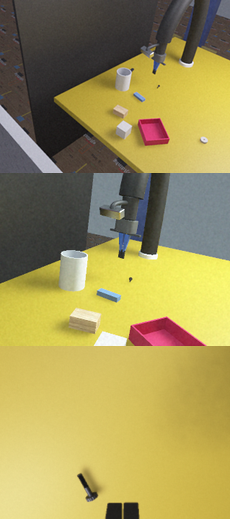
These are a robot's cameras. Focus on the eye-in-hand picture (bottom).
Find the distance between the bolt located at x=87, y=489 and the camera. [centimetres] 21.7 cm
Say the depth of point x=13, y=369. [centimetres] 20.9 cm
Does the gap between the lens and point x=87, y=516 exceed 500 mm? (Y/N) N
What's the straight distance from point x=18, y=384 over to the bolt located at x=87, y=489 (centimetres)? 10.7 cm
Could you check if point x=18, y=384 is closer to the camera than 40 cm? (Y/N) Y
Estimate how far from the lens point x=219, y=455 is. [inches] 8.3 in
